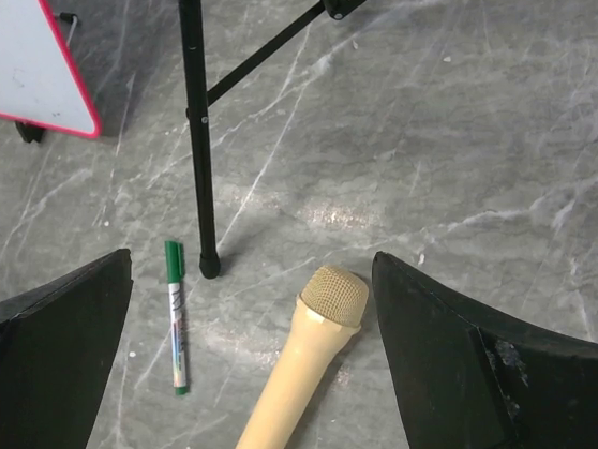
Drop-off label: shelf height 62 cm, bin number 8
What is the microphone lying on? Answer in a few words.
the grey marbled floor

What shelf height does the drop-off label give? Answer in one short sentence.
The shelf height is 62 cm.

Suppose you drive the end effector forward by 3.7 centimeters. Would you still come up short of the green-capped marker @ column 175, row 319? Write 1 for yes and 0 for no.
1

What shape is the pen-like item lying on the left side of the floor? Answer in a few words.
a long, thin cylinder

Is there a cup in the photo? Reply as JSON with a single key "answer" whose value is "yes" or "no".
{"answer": "no"}

